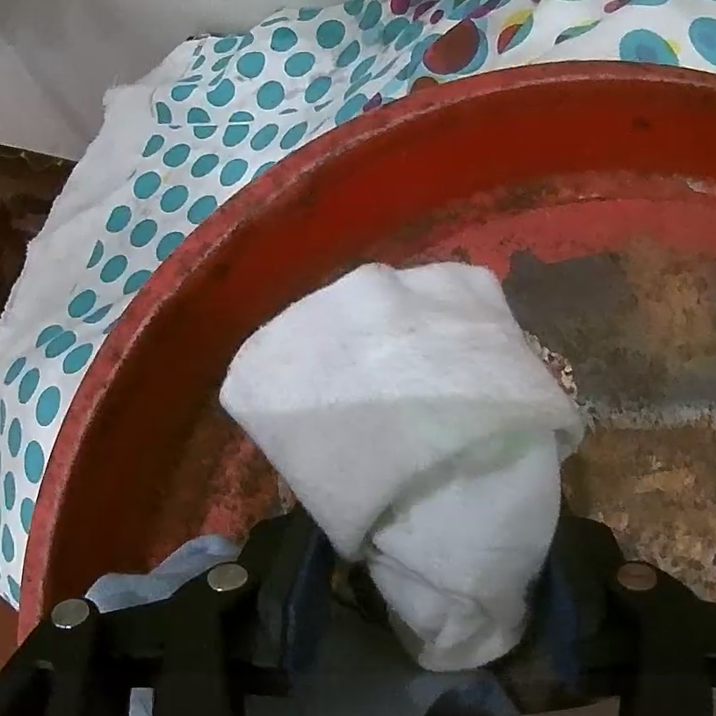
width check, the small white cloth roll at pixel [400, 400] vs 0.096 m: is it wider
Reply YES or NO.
NO
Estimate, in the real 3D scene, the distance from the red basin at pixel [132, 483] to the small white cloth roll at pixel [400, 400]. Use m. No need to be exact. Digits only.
0.08
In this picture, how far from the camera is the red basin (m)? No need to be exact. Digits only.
0.12
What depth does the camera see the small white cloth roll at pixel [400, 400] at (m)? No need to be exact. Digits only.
0.09
